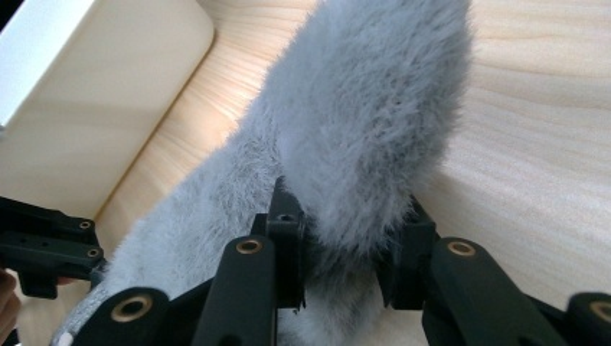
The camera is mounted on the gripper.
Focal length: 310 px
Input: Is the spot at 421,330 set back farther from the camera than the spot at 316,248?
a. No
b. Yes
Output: b
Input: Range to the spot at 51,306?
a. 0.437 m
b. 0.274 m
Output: b
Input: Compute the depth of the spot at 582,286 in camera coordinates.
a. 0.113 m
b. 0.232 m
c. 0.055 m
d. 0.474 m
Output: a
